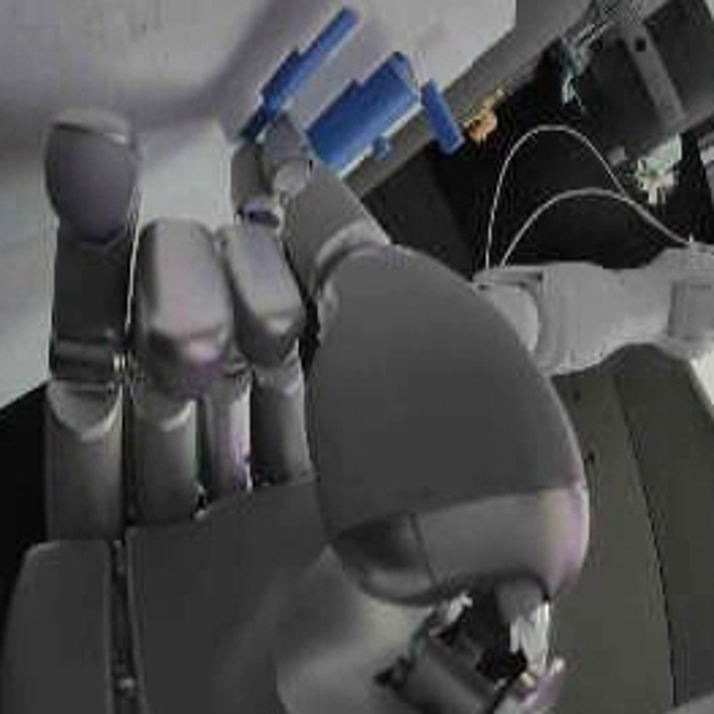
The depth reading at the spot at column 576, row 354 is 0.415 m.
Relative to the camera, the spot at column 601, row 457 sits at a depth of 2.442 m.
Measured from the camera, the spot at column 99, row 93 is 0.065 m away.
